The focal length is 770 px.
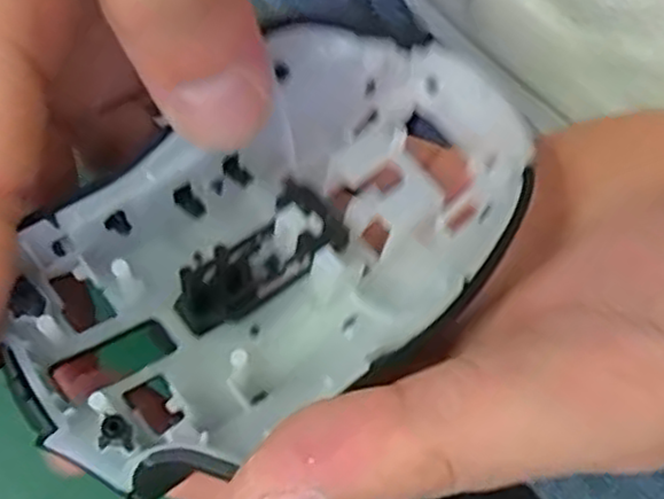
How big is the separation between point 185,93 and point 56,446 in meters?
0.070

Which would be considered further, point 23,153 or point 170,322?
point 170,322

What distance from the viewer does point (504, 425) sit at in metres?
0.123

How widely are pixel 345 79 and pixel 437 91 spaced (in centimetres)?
2.1

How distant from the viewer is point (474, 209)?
0.568 ft

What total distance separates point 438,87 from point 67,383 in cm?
10.6

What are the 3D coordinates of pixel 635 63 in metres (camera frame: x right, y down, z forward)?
(0.102, -0.062, 0.262)

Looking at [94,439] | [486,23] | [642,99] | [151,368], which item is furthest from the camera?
[486,23]

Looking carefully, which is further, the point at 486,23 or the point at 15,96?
the point at 486,23

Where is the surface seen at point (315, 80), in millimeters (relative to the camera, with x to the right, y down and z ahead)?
(-4, -39, 180)

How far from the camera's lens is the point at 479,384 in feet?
0.409

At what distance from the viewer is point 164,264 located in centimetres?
17.8

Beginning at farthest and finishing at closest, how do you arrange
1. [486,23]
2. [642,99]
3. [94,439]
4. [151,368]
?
[486,23] → [642,99] → [151,368] → [94,439]

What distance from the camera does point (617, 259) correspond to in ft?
0.437

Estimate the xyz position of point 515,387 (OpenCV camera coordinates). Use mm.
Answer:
(29, 22, 123)

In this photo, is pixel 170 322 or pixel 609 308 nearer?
pixel 609 308

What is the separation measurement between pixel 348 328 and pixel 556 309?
0.054m

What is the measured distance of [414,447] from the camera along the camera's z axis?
0.121 metres

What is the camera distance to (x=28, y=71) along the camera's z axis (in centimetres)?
14.0

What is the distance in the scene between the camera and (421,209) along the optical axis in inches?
6.84

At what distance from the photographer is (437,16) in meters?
0.316

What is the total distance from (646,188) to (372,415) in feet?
0.264

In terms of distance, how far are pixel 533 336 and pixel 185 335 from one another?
0.080 meters
